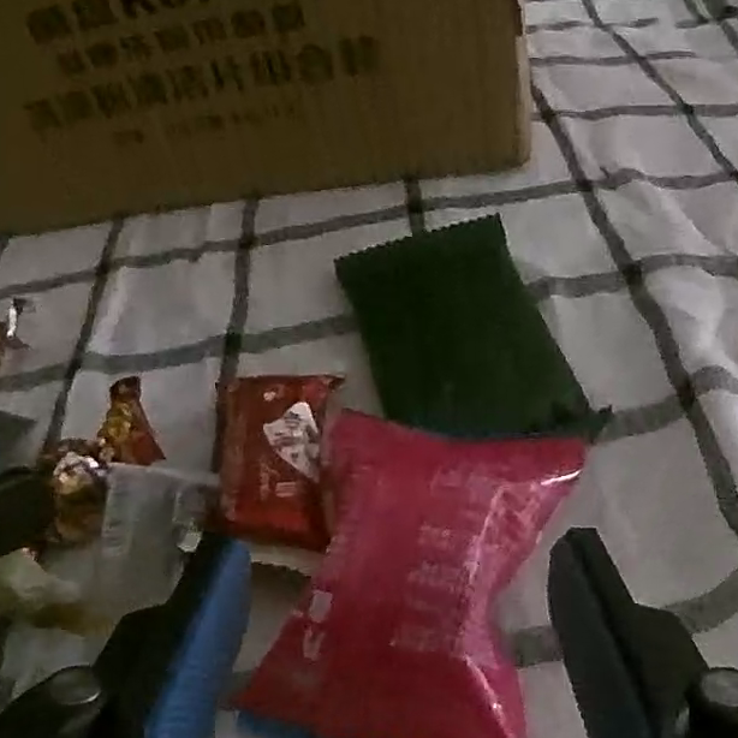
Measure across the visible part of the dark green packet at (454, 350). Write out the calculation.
True size: about 4.6 cm
Endpoints: (374, 378), (542, 321)
Size in pixels = sqrt((542 - 374)^2 + (378 - 321)^2) = 177 px
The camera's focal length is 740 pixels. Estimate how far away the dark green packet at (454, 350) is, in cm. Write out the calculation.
Distance from the camera = focal length * true size / size in pixels = 740 * 4.6 / 177 = 19.2 cm
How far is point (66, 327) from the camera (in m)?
0.23
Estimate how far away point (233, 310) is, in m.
0.23
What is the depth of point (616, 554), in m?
0.15
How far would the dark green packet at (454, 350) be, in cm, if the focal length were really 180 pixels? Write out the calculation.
Distance from the camera = focal length * true size / size in pixels = 180 * 4.6 / 177 = 4.7 cm
